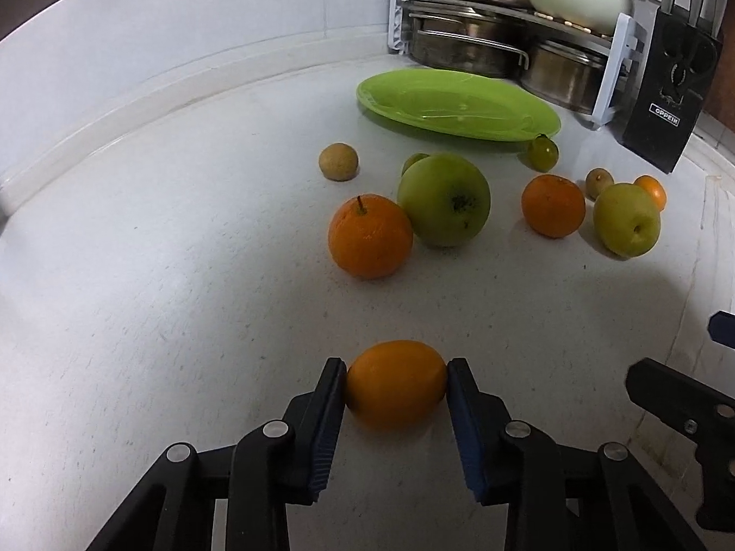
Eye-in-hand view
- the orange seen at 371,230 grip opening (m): 0.04
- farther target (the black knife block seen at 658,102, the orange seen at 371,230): black knife block
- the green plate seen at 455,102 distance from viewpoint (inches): 13
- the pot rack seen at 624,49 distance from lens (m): 0.26
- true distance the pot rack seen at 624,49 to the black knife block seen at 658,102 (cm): 8
